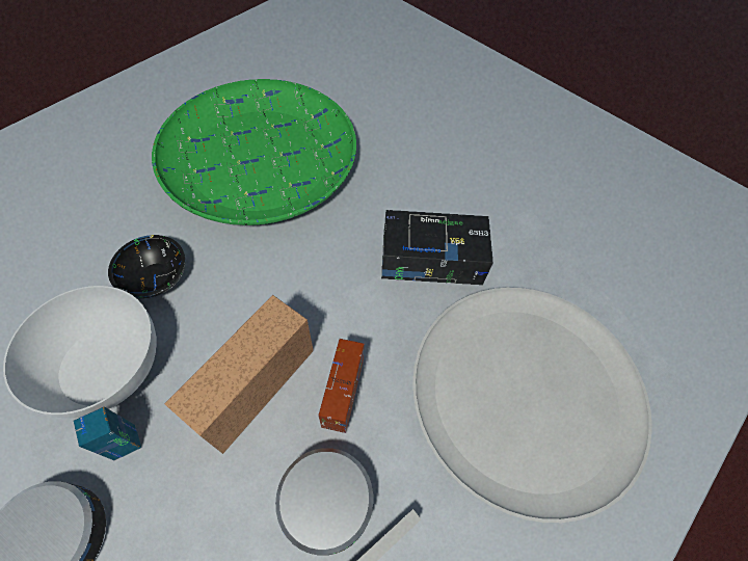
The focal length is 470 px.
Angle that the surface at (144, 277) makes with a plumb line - 88 degrees
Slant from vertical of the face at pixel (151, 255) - 54 degrees
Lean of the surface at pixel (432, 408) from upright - 70 degrees
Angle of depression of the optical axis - 59 degrees
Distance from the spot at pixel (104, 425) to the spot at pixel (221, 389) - 10.2 centimetres
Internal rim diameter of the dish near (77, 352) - 12.9 centimetres
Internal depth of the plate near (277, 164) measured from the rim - 2.6 centimetres
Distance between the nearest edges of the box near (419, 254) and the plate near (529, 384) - 1.6 centimetres
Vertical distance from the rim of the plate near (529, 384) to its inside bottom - 1.3 centimetres
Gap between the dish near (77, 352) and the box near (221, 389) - 5.5 centimetres
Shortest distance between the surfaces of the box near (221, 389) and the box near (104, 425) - 4.8 centimetres
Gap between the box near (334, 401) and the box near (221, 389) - 3.0 centimetres
